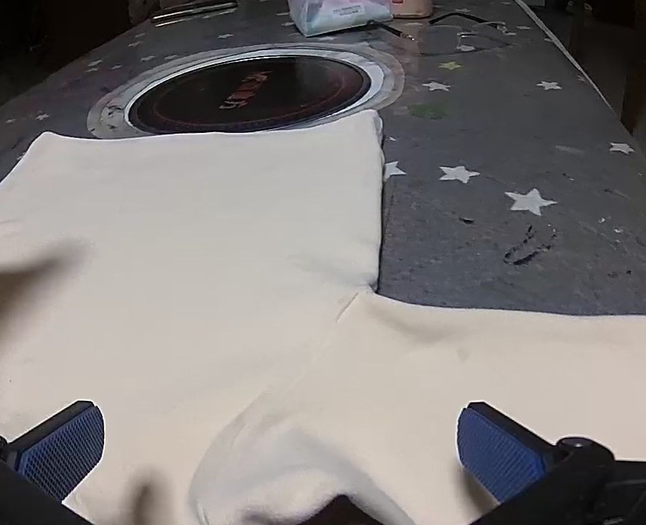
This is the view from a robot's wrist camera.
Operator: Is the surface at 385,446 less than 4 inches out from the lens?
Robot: no
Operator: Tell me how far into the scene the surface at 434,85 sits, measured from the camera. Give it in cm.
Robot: 47.6 centimetres
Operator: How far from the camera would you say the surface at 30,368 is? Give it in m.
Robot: 0.210 metres
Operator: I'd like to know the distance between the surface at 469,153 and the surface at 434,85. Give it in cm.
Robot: 14.4 centimetres
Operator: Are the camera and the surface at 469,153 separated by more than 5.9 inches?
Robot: yes
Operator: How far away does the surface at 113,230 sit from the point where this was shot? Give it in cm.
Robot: 29.9 centimetres
